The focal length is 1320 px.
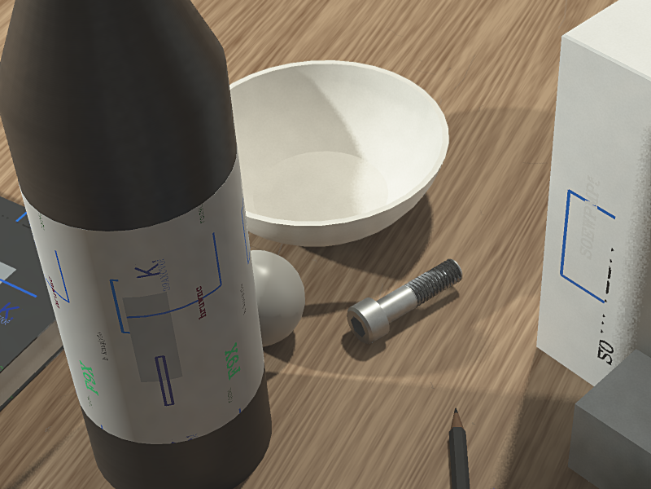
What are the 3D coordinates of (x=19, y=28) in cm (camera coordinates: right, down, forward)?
(-9.4, -6.6, 40.6)

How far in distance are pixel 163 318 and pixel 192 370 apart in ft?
0.101

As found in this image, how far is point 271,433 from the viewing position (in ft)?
1.826

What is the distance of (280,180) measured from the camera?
67.2 cm

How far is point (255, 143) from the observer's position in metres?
0.679

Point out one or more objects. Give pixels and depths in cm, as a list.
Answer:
- bowl (333, 150): 68.6 cm

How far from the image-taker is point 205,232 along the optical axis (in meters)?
0.447

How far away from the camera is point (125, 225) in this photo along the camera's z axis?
1.408 feet

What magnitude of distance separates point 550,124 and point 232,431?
0.908ft

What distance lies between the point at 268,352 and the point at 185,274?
5.79 inches

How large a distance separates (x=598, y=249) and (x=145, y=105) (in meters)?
0.202

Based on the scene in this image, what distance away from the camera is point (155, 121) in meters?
0.408

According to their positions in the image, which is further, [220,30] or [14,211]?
[220,30]

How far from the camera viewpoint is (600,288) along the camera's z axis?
0.529m

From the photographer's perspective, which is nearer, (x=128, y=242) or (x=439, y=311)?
(x=128, y=242)

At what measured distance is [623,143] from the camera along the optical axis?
47.6cm

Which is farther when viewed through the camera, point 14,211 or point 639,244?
point 14,211

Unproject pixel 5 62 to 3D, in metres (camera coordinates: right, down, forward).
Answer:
(-0.101, -0.057, 0.417)
